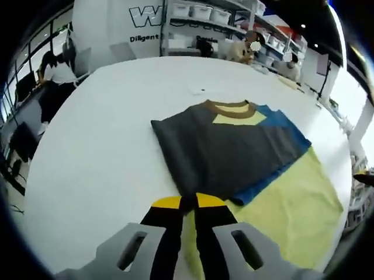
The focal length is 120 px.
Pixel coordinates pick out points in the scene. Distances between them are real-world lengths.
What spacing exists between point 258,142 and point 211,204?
0.527 ft

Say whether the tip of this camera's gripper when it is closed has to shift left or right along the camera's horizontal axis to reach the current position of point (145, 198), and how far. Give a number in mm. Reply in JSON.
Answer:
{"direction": "left", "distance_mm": 48}

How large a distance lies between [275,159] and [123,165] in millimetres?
236

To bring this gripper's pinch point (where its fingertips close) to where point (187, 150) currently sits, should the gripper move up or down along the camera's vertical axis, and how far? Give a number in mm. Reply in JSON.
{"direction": "up", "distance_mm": 36}

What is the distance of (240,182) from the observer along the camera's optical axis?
0.140 metres

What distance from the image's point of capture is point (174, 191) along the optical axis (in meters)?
0.134

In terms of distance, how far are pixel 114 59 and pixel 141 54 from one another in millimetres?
848

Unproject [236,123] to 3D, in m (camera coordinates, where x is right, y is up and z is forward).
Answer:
(0.091, 0.031, 0.227)

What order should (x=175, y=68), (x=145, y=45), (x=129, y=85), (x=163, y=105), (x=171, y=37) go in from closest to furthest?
(x=163, y=105) < (x=129, y=85) < (x=175, y=68) < (x=171, y=37) < (x=145, y=45)

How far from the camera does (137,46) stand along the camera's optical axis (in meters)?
1.595

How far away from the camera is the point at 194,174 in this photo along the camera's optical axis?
0.465ft

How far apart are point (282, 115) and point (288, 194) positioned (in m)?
0.239

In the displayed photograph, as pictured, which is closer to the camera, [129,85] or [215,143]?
[215,143]

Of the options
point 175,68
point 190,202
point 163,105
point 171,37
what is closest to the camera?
point 190,202

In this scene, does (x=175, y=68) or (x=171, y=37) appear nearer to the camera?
(x=175, y=68)

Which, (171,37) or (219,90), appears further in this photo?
(171,37)

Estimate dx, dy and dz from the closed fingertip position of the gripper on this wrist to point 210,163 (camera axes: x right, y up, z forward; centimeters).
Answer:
(2.9, 2.0, 3.2)

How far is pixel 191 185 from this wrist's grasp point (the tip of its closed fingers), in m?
0.009

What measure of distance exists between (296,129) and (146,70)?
55.9 centimetres

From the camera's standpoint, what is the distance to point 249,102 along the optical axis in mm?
299

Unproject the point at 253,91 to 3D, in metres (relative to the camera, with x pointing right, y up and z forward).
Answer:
(0.231, 0.178, 0.386)

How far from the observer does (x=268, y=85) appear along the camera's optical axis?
507 millimetres

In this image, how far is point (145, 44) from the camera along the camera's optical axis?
5.316 ft

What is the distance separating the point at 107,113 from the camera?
8.59 inches

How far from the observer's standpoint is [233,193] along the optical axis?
0.427 feet

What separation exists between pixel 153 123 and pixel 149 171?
0.262 ft

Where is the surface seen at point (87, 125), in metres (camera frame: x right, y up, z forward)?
(-0.211, 0.030, 0.189)
